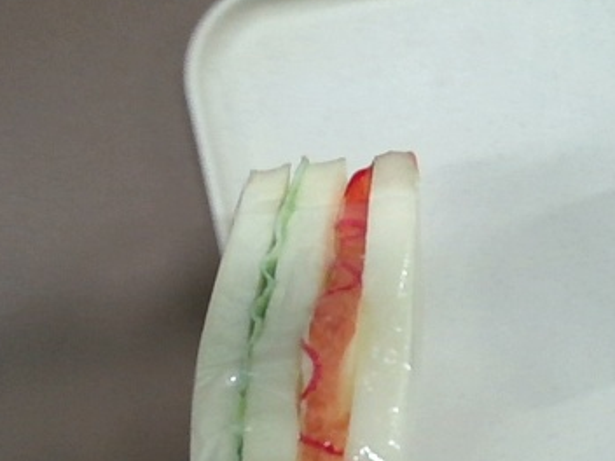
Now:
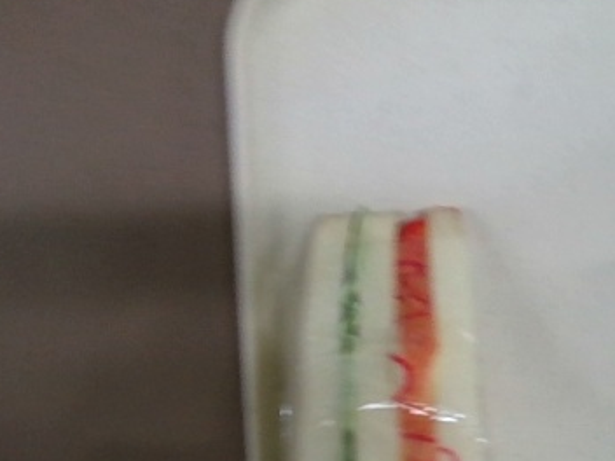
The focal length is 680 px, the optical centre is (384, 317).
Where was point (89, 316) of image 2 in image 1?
[108, 339]
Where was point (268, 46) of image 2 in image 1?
[220, 83]
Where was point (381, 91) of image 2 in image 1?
[321, 103]
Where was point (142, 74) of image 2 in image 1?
[119, 125]
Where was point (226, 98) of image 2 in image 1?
[192, 133]
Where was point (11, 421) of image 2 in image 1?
[55, 442]
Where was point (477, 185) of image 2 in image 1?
[418, 168]
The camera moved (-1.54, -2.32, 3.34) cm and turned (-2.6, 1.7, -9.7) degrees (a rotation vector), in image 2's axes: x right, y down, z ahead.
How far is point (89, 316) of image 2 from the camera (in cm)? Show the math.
In image 1: (108, 339)
Lens distortion: small
With the camera's turn undone = (108, 339) rotated by (2.6, -1.7, 9.7) degrees = (87, 259)
Parallax in y = 259 − 316 = -57 px
Pixels from centre = 259 − 317 = -58 px
Depth = (focal length × move down − pixels from centre × move ahead) ÷ parallax = (680 × (-2.32) − (-58) × 3.34) ÷ (-57) = (-1577.6 − (-193.72)) ÷ (-57) = -1383.88 ÷ (-57) = 24.3 cm
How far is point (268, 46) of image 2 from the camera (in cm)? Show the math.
In image 1: (220, 83)
Lens distortion: small
With the camera's turn undone = (220, 83) rotated by (2.6, -1.7, 9.7) degrees = (241, 19)
Parallax in x = 241 − 268 = -27 px
Pixels from centre = 241 − 384 = -143 px
Depth = (focal length × move right − pixels from centre × move ahead) ÷ parallax = (680 × (-1.54) − (-143) × 3.34) ÷ (-27) = (-1047.2 − (-477.62)) ÷ (-27) = -569.58 ÷ (-27) = 21.1 cm
